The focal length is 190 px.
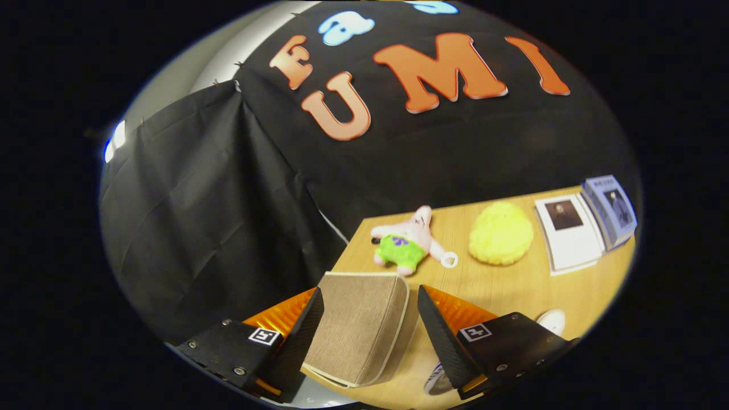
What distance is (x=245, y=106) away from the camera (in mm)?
856

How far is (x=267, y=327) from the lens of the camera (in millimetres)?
77

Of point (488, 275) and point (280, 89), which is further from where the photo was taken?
point (280, 89)

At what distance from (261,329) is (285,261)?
103.7 cm

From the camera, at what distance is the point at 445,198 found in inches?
32.06

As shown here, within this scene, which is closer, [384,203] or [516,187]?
[516,187]

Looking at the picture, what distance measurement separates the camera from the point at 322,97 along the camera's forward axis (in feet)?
2.288

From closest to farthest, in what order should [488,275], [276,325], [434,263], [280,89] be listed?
[276,325] < [488,275] < [434,263] < [280,89]

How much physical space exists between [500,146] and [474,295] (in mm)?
589

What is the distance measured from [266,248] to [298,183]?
50.6 centimetres

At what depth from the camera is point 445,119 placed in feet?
1.856

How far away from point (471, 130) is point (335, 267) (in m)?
0.841

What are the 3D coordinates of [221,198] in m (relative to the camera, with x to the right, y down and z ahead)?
(-0.771, -0.084, 0.747)

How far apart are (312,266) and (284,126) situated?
1.001 metres

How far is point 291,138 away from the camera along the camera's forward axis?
3.130 ft

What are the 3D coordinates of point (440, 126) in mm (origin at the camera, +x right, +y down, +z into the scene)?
(267, -372, 596)

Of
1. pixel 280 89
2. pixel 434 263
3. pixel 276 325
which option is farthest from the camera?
pixel 280 89

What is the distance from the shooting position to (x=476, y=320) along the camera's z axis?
8.1cm

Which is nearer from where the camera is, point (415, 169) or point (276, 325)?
point (276, 325)

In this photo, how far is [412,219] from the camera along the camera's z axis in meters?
0.642

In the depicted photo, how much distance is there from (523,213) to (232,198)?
1.209 meters

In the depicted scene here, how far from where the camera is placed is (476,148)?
1.932ft

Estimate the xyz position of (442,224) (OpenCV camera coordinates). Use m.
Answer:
(0.274, 0.052, 0.666)
